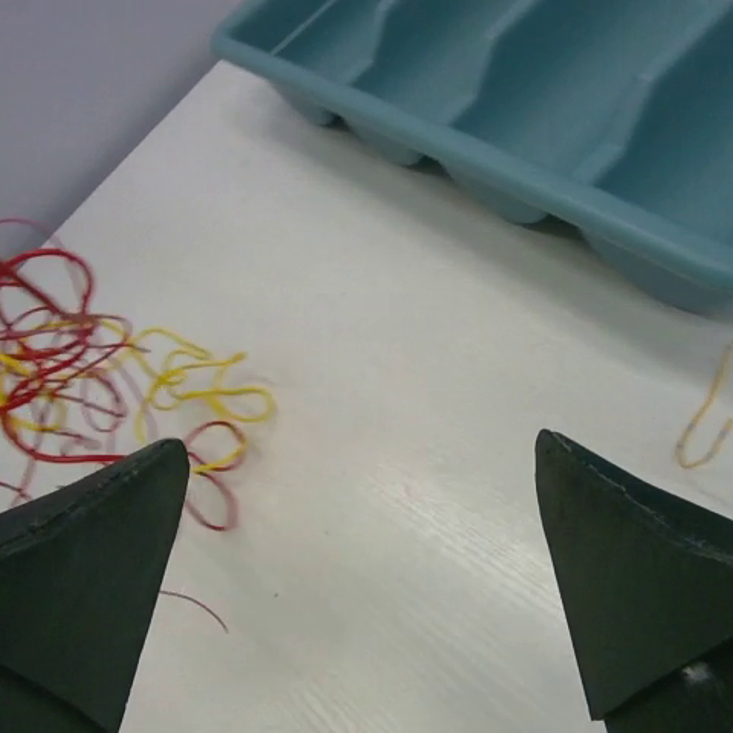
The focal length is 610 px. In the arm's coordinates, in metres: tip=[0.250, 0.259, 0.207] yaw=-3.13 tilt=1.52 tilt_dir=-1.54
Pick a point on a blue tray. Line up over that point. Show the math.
Blue tray: at (691, 130)
Where the gripper would land: (512, 622)
Offset right in the picture ≈ 0.155 m
Offset up in the picture ≈ 0.258 m
Picture right, in the arm's axes = (cos(yaw), sin(yaw)) = (cos(-3.13), sin(-3.13)) = (-1.000, -0.012)
Picture up, in the arm's axes = (-sin(yaw), cos(yaw)) = (0.012, -1.000)
Move = offset right × picture right + offset up × picture up = 0.155 × (-1.000, -0.012) + 0.258 × (0.012, -1.000) = (-0.152, -0.260) m
Target = tip + move = (0.250, 0.259) + (-0.152, -0.260) = (0.098, -0.001) m
Length of the move = √((-0.152)² + (-0.260)²) = 0.301 m
Lined up to begin with (within 0.02 m)? 0.301 ≥ 0.02, so no
